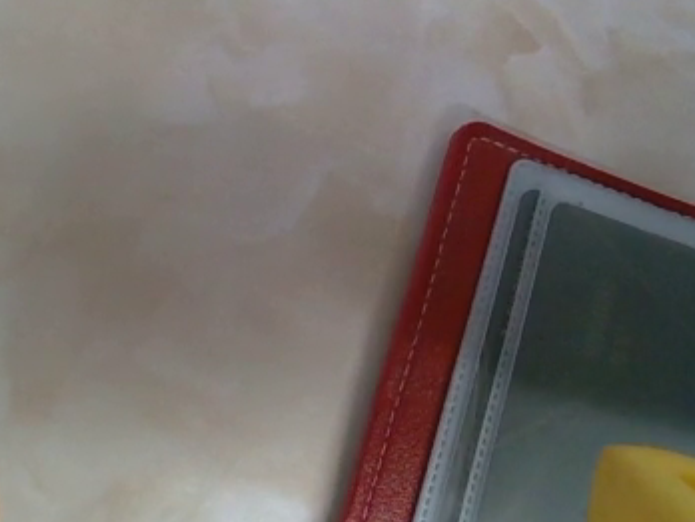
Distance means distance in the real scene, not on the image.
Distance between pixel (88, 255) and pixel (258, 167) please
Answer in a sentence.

It comes to 3.5 cm.

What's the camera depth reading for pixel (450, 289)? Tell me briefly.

Estimated at 15.7 cm.

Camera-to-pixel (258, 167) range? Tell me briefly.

Close to 14.8 cm.

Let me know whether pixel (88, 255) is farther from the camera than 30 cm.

No.

